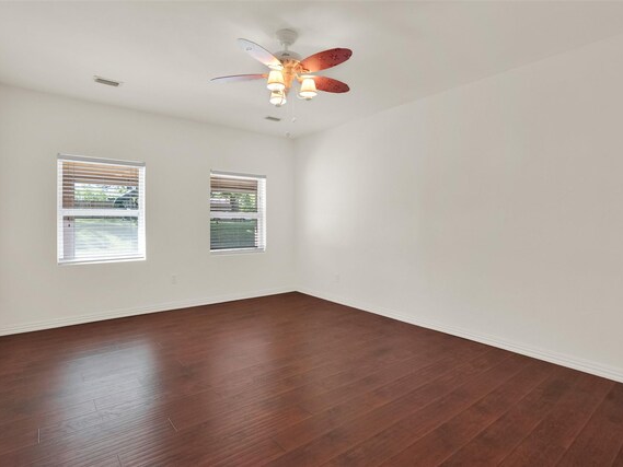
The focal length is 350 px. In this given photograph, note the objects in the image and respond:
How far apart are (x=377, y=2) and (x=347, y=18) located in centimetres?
23

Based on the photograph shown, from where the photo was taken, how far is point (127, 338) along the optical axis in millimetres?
3587

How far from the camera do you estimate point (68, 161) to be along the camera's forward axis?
158 inches

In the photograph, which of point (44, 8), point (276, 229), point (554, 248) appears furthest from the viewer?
point (276, 229)

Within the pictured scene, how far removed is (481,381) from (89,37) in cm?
396

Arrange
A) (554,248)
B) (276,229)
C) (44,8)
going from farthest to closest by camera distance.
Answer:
(276,229) → (554,248) → (44,8)

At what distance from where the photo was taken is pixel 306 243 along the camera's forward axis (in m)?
5.78

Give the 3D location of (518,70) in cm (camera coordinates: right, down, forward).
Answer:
(187, -148, 318)

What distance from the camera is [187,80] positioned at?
345cm

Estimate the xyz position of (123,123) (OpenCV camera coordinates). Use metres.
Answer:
(-2.31, -1.36, 4.31)

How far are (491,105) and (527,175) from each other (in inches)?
30.7

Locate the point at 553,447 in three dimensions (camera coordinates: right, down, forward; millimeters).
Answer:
(1302, 1155, 1891)

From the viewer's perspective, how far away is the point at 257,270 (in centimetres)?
558

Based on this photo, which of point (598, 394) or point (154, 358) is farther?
point (154, 358)

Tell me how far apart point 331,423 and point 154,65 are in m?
3.20

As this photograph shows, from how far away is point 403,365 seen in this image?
9.68 feet

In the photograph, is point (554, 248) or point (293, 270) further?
point (293, 270)

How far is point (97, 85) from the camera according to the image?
3.60 metres

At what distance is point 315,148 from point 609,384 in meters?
4.39

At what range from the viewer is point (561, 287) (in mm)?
2962

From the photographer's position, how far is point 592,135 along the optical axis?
110 inches

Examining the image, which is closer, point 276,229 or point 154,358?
point 154,358

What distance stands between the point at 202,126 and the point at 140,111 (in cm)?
80
